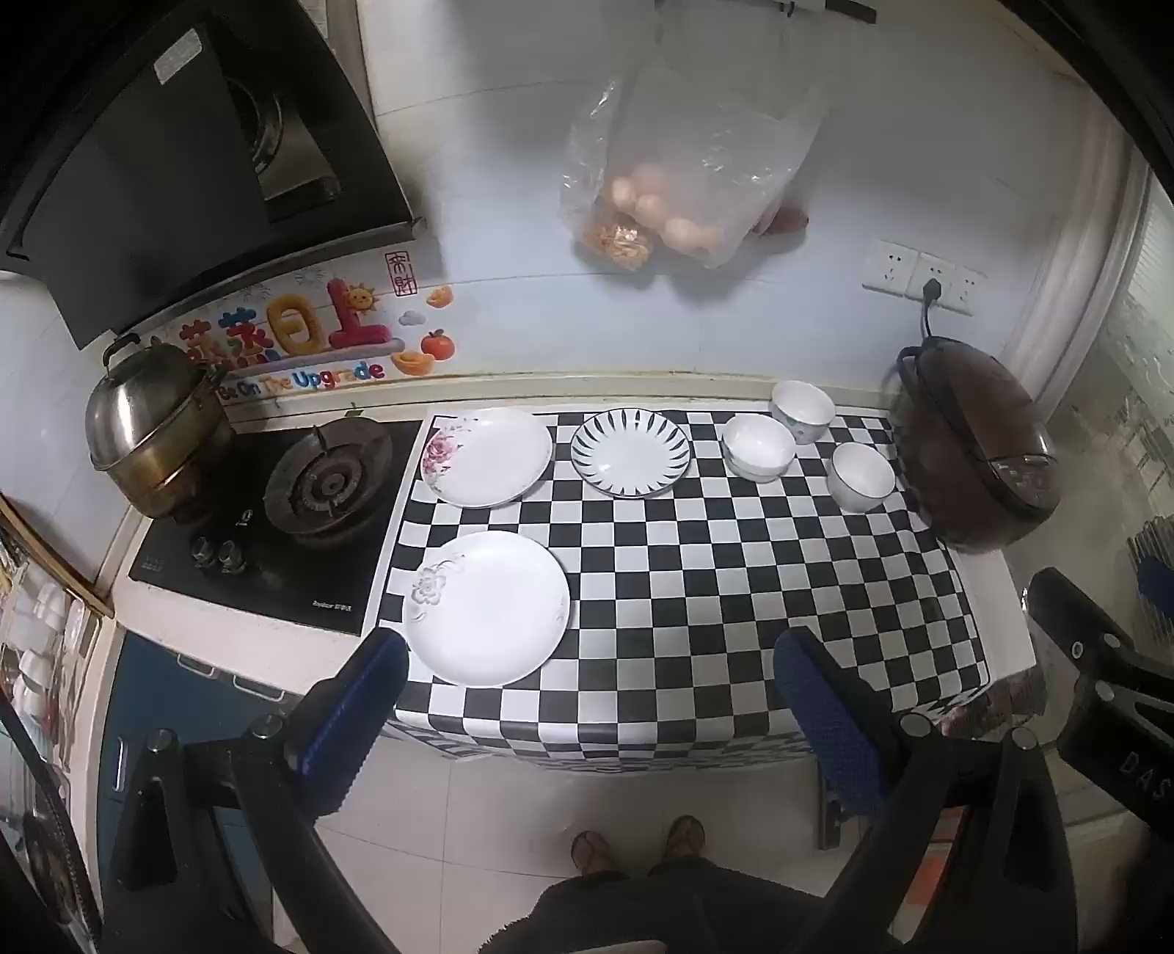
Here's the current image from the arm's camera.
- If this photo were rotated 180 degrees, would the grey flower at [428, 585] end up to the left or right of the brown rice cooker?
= right
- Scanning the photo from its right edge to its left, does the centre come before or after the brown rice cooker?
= after
